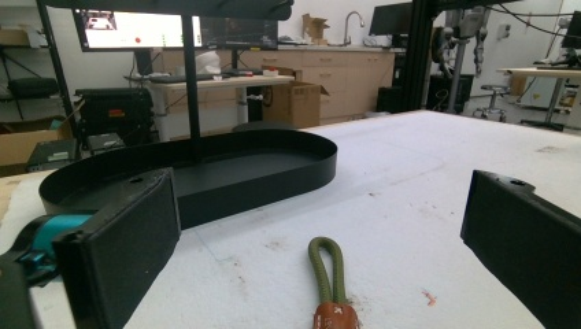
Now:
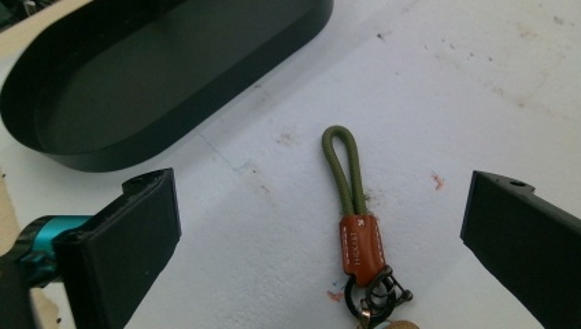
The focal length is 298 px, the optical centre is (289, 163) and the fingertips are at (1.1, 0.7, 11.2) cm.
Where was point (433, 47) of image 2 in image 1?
[418, 205]
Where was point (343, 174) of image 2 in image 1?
[325, 274]
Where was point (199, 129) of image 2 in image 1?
[196, 228]
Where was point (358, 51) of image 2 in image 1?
[352, 200]
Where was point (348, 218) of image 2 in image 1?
[324, 306]
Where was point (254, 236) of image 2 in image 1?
[212, 320]
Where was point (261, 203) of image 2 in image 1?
[232, 290]
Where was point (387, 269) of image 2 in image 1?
out of view
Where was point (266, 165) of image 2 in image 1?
[249, 261]
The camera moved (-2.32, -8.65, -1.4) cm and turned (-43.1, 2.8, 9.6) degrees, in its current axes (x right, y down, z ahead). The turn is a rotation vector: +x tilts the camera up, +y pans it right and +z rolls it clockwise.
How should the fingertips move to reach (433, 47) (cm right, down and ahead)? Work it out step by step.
Match in image 1: (418, 205)
Lens distortion: small
Corrected for the turn = (418, 205) rotated by (43.1, -2.8, -9.6) degrees = (413, -73)
Disparity in y = -73 - 47 = -120 px
Pixels from centre = -73 - 163 = -236 px
Depth = (focal length × move down - pixels from centre × move ahead) / disparity = (298 × (-8.65) - (-236) × (-1.4)) / (-120) = (-2577.7 - 330.4) / (-120) = -2908.1 / (-120) = 24.2 cm
Right of the camera ≈ 11.9 cm
Down from the camera ≈ -9.6 cm
From the fingertips = (right, down, depth) - fingertips = (11.9, -9.6, 24.2) - (1.1, 0.7, 11.2) = (10.8, -10.3, 13.0) cm
Would the fingertips close on that exact spot? no
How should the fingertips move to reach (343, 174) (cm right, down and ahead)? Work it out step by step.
Match in image 1: (325, 274)
Lens distortion: small
Corrected for the turn = (325, 274) rotated by (43.1, -2.8, -9.6) degrees = (309, 33)
Disparity in y = 33 - 174 = -141 px
Pixels from centre = 33 - 163 = -130 px
Depth = (focal length × move down - pixels from centre × move ahead) / disparity = (298 × (-8.65) - (-130) × (-1.4)) / (-141) = (-2577.7 - 182) / (-141) = -2759.7 / (-141) = 19.6 cm
Right of the camera = (x - centre x) × depth / focal length = (343 - 289) × 19.6 / 298 = 3.6 cm
Down from the camera = (y - centre y) × depth / focal length = (174 - 163) × 19.6 / 298 = 0.7 cm
From the fingertips = (right, down, depth) - fingertips = (3.6, 0.7, 19.6) - (1.1, 0.7, 11.2) = (2.5, 0.0, 8.4) cm
Would the fingertips close on that exact spot? no
